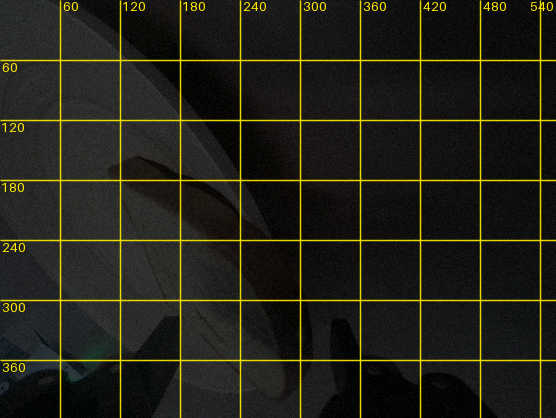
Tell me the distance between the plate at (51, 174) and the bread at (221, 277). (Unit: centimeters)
About 21 centimeters, straight-line.
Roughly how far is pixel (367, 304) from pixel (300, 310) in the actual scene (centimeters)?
They're about 8 centimeters apart.
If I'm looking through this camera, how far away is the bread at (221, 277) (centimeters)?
I'd estimate 14 centimeters.
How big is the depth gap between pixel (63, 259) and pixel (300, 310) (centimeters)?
Looks like 18 centimeters.
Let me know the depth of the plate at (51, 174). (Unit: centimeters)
Around 27 centimeters.
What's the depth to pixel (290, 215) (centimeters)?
Its depth is about 19 centimeters.
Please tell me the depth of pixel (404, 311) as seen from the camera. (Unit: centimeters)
It's about 19 centimeters away.
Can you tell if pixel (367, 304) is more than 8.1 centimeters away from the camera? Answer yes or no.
yes
